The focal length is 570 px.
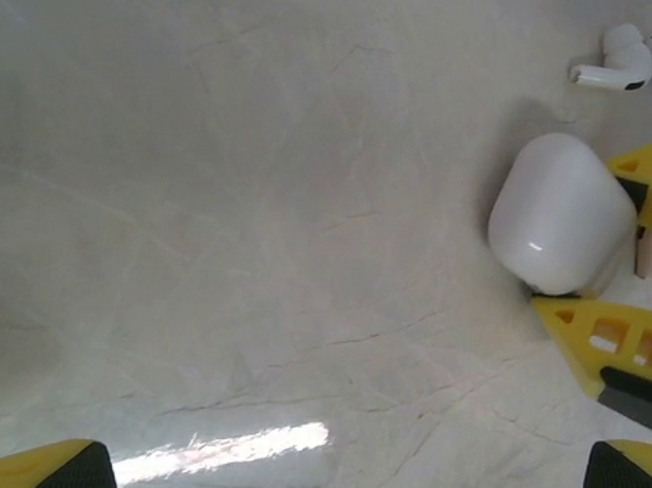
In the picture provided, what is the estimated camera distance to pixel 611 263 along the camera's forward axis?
0.613 feet

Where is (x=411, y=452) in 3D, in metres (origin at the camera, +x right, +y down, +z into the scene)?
(0.027, 0.065, 0.173)

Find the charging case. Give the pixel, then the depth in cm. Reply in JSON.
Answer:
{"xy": [562, 213], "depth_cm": 16.3}

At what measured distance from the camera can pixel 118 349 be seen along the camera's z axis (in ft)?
0.39

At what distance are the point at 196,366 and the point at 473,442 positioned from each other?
0.11m

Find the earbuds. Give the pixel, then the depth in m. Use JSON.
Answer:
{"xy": [641, 53], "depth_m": 0.185}

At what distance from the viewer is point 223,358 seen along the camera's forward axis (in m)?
0.13

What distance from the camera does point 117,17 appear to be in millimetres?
109

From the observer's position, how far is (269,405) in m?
0.14

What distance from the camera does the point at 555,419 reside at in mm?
216

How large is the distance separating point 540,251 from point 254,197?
8.7cm

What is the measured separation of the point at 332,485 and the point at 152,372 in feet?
0.22

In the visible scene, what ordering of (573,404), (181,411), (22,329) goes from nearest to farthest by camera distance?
(22,329) → (181,411) → (573,404)

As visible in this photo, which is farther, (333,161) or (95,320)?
(333,161)

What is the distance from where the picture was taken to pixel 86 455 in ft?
0.28

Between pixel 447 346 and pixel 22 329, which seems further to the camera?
pixel 447 346

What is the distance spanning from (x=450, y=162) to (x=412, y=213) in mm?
19

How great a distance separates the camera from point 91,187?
0.11m

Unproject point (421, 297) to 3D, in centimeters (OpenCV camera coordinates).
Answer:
(2.8, 1.6, 16.5)
